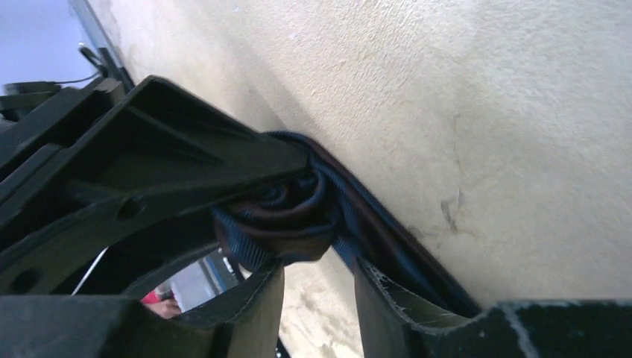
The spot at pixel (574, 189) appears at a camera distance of 8.2 centimeters.
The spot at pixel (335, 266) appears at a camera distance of 18.7 centimeters.
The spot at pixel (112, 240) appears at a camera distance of 10.8 centimeters.
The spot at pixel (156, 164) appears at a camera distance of 12.6 centimeters.
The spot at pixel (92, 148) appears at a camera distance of 11.0 centimeters.
